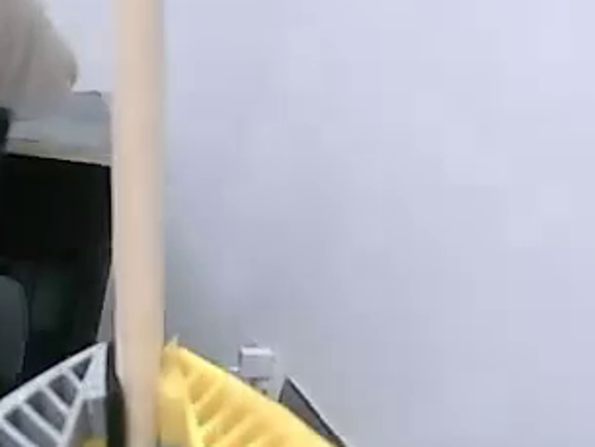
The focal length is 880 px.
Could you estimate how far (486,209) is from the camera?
1.17 metres

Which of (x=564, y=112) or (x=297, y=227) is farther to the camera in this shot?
(x=297, y=227)

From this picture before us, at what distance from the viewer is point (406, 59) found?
1340mm

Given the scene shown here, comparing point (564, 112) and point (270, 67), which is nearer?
point (564, 112)

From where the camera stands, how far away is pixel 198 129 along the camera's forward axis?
176.5cm

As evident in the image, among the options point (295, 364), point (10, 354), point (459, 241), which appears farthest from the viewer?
point (295, 364)

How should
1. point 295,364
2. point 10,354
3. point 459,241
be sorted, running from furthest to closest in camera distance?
point 295,364
point 459,241
point 10,354

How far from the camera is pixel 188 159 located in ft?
5.83

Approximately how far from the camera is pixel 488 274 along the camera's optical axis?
1.15 metres

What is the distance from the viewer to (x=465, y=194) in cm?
120.5

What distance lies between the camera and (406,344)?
1292 mm

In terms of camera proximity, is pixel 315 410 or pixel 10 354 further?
pixel 315 410

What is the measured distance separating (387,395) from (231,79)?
0.72 metres

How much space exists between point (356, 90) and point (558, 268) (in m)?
0.52

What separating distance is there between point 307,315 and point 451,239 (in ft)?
1.31

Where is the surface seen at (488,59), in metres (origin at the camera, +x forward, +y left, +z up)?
(1.185, -0.243, 0.211)

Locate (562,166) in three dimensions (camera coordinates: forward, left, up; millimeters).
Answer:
(1061, -297, 65)

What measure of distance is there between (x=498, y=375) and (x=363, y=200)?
39.2 centimetres

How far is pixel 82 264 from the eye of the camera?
175.0 centimetres

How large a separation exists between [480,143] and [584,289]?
250 millimetres

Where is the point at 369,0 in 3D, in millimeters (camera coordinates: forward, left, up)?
(1436, -113, 354)

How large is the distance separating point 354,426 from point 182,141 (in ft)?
2.24

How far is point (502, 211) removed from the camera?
1141 millimetres
